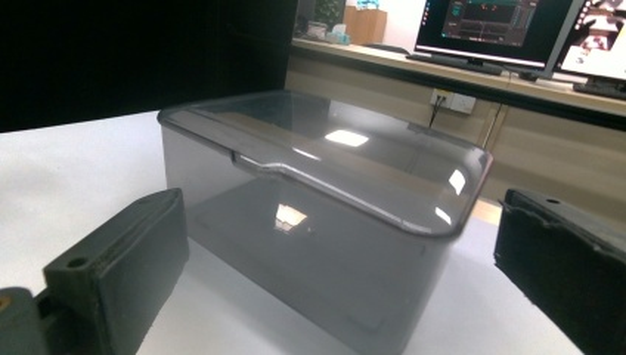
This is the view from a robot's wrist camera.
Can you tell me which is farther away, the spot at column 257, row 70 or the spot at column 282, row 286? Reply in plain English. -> Comparing how far the spot at column 257, row 70 and the spot at column 282, row 286 are from the camera, the farther is the spot at column 257, row 70.
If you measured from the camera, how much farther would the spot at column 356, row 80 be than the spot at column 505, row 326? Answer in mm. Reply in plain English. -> The extra depth of the spot at column 356, row 80 over the spot at column 505, row 326 is 1309 millimeters.
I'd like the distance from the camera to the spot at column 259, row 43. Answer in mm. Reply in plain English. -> The estimated depth of the spot at column 259, row 43 from the camera is 1356 millimeters.
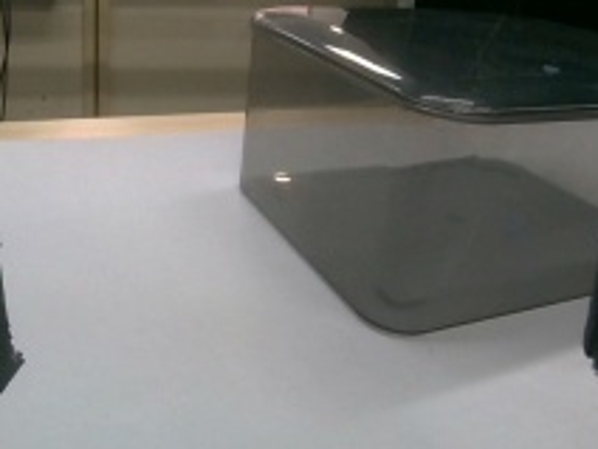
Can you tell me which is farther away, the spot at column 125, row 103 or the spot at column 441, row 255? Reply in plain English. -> Comparing how far the spot at column 125, row 103 and the spot at column 441, row 255 are from the camera, the farther is the spot at column 125, row 103.
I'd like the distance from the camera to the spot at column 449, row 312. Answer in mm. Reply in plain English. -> The estimated depth of the spot at column 449, row 312 from the camera is 269 millimeters.
